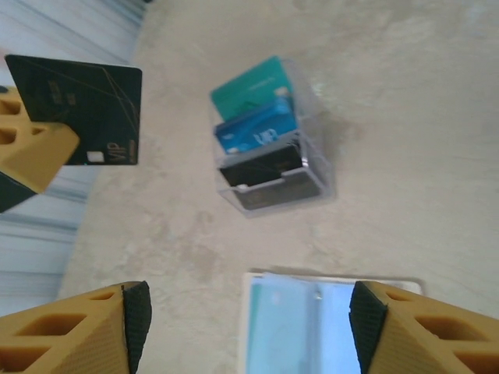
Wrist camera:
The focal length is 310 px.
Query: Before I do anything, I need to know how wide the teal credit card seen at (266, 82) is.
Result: around 1.3 inches
